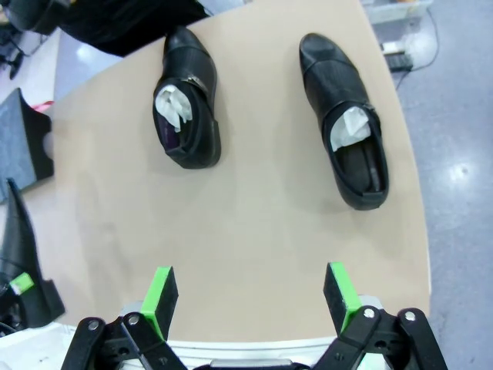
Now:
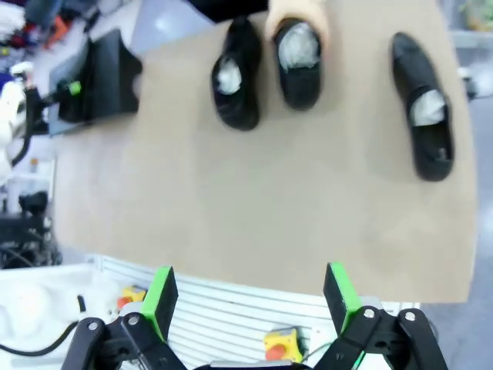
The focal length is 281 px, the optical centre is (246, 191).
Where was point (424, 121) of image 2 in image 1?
[348, 141]
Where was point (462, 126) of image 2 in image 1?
[397, 132]
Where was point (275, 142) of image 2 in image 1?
[188, 191]
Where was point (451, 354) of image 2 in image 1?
[438, 329]
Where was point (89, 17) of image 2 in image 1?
[13, 60]
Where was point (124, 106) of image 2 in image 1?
[38, 172]
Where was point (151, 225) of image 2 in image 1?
[93, 291]
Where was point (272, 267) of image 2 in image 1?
[215, 319]
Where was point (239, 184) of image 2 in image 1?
[163, 241]
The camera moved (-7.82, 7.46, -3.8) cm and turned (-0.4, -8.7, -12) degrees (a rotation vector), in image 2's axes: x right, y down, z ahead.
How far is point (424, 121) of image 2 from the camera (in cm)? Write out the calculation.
In image 1: (348, 141)
Lens distortion: too large to triangulate
Depth by eye ≈ 36.1 cm
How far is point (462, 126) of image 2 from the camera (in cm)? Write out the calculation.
In image 1: (397, 132)
Lens distortion: too large to triangulate
Depth by eye ≈ 36.8 cm
